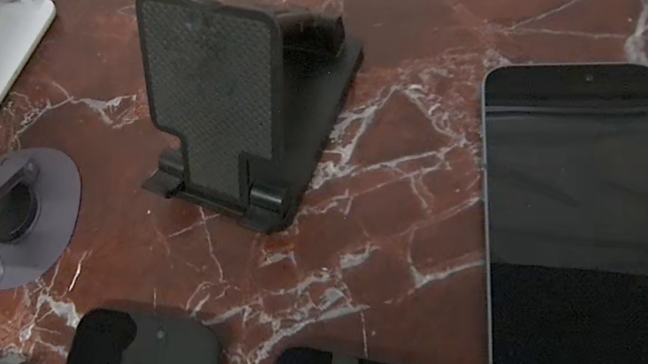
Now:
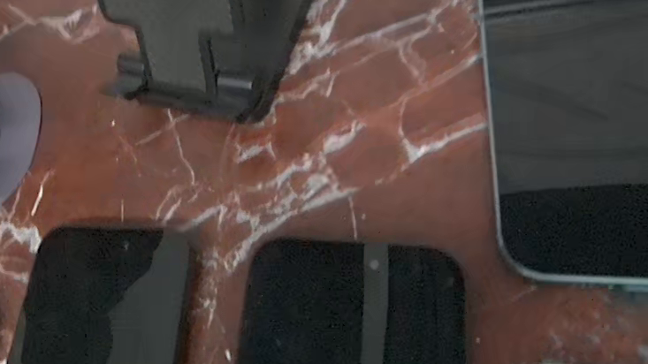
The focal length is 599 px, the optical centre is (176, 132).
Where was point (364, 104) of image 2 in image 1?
[378, 228]
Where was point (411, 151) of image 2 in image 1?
[417, 278]
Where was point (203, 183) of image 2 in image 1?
[231, 282]
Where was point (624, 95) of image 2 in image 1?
[602, 255]
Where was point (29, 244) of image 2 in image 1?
[67, 318]
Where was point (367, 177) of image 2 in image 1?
[377, 296]
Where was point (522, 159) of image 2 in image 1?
[512, 296]
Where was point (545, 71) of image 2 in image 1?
[537, 223]
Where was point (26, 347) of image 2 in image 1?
out of view
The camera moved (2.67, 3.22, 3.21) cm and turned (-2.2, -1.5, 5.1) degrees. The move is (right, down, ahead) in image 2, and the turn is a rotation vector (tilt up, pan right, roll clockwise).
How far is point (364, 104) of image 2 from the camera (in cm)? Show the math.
In image 1: (378, 228)
Lens distortion: small, but non-square pixels can throw off triangulation
Depth ≈ 23.8 cm
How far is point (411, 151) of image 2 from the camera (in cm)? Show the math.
In image 1: (417, 278)
Lens distortion: small, but non-square pixels can throw off triangulation
Depth ≈ 22.2 cm
